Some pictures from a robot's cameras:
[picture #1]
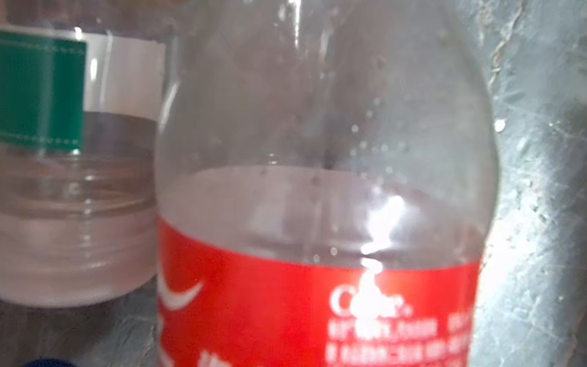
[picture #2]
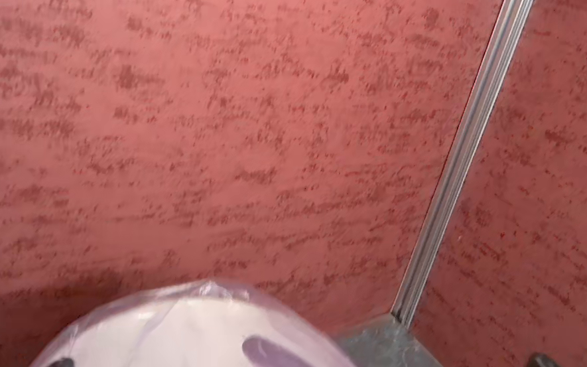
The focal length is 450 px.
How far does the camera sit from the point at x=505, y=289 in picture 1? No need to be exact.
129 mm
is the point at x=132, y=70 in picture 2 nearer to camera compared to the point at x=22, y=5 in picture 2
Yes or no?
no
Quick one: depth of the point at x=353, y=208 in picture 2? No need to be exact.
760 mm
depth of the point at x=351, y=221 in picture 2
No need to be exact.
775 mm
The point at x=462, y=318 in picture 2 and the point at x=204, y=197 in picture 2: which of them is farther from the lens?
the point at x=462, y=318 in picture 2
